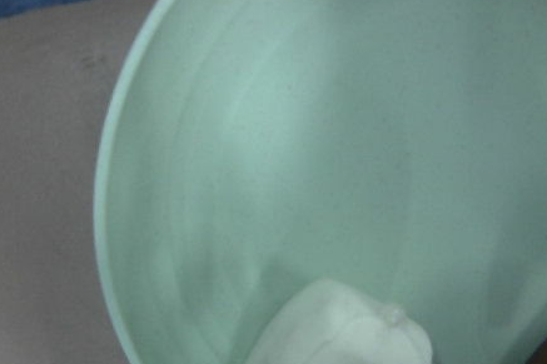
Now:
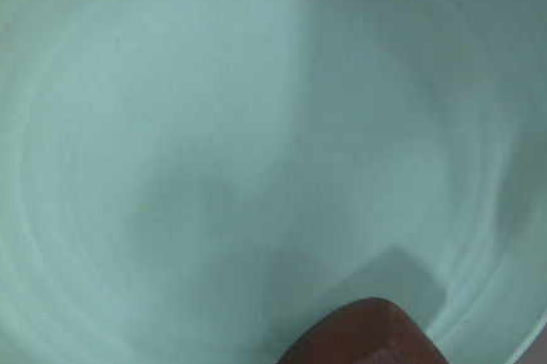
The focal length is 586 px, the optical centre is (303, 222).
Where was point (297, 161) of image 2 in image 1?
[491, 171]
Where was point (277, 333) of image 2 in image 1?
[500, 360]
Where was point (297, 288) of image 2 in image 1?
[514, 307]
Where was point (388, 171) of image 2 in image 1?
out of view
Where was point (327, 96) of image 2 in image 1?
[512, 92]
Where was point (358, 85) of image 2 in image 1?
[546, 70]
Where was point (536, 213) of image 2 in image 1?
out of view
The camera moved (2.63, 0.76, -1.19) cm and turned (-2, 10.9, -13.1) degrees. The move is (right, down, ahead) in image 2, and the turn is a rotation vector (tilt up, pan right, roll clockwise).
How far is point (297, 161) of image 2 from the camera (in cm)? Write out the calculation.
Same point in image 1: (491, 171)
Lens distortion: small
Corrected for the turn = (491, 171) rotated by (2, -10.9, 13.1) degrees = (384, 183)
Shift in x = 384 − 297 = 87 px
Pixels from centre = 384 − 303 = 81 px
Depth = (focal length × move right − pixels from centre × move ahead) / shift = (586 × 2.63 − 81 × (-1.19)) / 87 = (1541.18 − (-96.39)) / 87 = 1637.57 / 87 = 18.8 cm
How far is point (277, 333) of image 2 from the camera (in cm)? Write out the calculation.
Same point in image 1: (500, 360)
Lens distortion: small
Corrected for the turn = (500, 360) rotated by (2, -10.9, 13.1) degrees = (350, 361)
Shift in x = 350 − 277 = 73 px
Pixels from centre = 350 − 303 = 47 px
Depth = (focal length × move right − pixels from centre × move ahead) / shift = (586 × 2.63 − 47 × (-1.19)) / 73 = (1541.18 − (-55.93)) / 73 = 1597.11 / 73 = 21.9 cm
